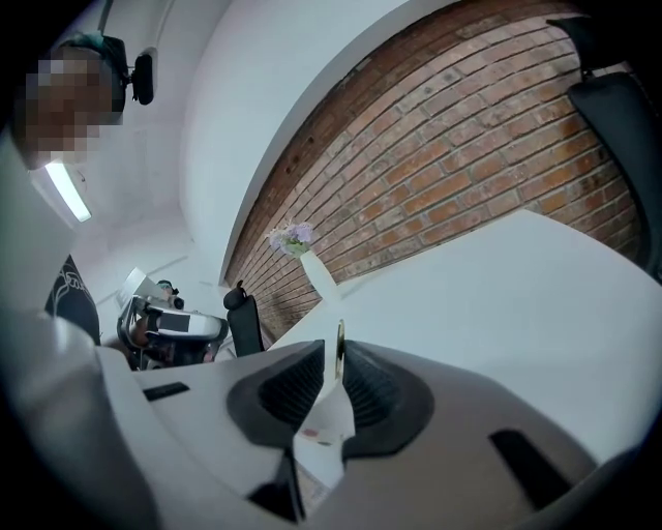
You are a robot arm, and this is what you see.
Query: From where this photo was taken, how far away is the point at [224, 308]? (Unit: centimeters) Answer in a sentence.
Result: The point at [224, 308] appears at a camera distance of 218.6 cm.
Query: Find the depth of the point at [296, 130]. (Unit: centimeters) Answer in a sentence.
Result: The point at [296, 130] lies at roughly 53.6 cm from the camera.
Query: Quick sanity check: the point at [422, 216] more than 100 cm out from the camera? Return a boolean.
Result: false
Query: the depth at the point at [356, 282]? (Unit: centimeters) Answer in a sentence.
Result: The camera is separated from the point at [356, 282] by 67.2 cm.
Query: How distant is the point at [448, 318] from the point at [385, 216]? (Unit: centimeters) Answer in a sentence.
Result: The straight-line distance between the point at [385, 216] and the point at [448, 318] is 43.0 cm.
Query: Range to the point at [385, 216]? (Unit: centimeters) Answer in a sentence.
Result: The point at [385, 216] lies at roughly 54.7 cm from the camera.
